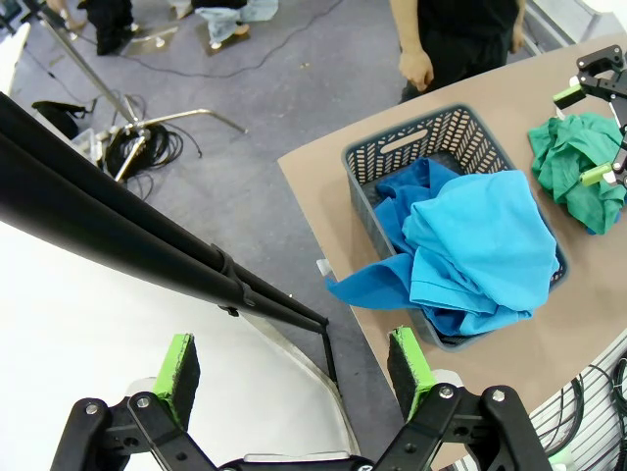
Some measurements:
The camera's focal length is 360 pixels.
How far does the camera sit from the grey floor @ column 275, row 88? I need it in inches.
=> 69.4 inches
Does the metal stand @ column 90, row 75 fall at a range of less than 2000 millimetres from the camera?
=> Yes
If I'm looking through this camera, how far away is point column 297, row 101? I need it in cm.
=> 172.2 centimetres
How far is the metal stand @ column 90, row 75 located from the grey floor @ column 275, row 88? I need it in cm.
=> 95.3 centimetres
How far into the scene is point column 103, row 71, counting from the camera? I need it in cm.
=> 202.7 centimetres
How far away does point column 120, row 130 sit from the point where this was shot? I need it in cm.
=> 174.3 centimetres
